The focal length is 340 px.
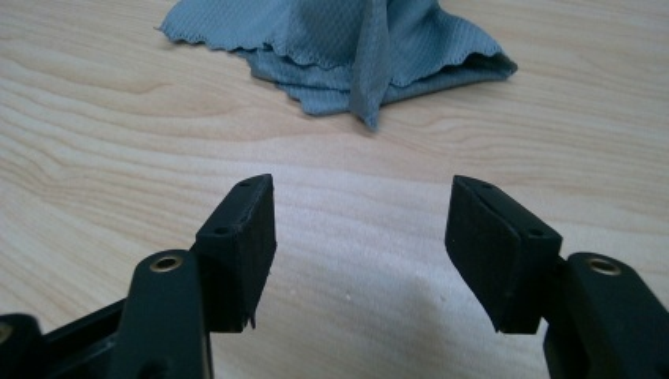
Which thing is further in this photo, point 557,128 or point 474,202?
point 557,128

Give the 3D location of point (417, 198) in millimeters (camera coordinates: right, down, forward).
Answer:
(35, 4, 143)

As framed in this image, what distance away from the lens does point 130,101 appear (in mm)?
188

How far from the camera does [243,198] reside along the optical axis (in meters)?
0.083

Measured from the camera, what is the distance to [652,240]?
127mm

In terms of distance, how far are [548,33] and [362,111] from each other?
130 millimetres

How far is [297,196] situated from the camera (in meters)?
0.147

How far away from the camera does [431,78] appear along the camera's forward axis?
6.72 inches

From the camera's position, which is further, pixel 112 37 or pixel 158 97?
pixel 112 37

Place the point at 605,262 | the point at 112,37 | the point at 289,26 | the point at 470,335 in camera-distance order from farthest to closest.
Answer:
the point at 112,37, the point at 289,26, the point at 470,335, the point at 605,262

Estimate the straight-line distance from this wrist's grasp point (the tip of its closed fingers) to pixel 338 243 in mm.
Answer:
27

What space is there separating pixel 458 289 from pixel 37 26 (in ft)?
1.029

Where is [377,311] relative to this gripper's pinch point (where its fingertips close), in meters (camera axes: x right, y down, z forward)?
(0.006, 0.036, 0.007)

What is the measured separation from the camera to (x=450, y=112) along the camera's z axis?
168 millimetres

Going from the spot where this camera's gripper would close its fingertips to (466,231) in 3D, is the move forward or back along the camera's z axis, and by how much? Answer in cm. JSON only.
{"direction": "back", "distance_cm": 2.4}

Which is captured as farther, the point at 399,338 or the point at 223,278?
the point at 399,338

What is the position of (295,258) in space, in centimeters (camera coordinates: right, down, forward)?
(-1.5, 2.6, 13.2)

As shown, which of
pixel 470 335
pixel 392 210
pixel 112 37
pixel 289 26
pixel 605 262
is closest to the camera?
pixel 605 262

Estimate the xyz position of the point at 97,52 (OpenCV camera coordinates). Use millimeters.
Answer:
(-150, -86, 215)

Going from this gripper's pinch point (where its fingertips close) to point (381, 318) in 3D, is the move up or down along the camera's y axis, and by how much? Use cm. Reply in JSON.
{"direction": "down", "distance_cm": 3.8}

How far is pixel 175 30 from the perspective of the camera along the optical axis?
21.1cm

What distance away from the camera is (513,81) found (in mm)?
178

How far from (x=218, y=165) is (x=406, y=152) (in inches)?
3.42

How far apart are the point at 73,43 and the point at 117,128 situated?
3.88 inches

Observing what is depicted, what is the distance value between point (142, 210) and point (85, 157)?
5.0cm

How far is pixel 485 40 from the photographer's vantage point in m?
0.160

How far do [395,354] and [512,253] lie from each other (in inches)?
2.39
